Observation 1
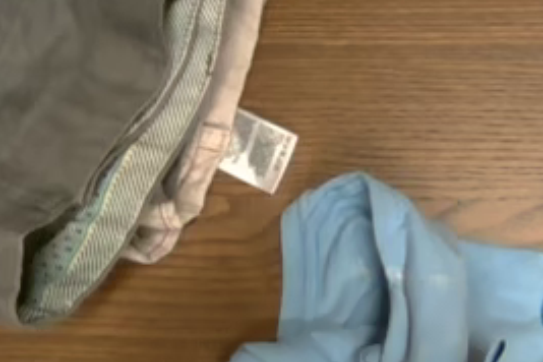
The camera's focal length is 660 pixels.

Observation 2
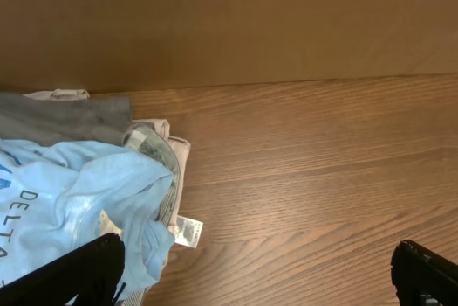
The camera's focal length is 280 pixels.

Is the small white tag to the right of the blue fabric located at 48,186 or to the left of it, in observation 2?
right

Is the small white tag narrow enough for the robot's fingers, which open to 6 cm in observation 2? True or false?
true

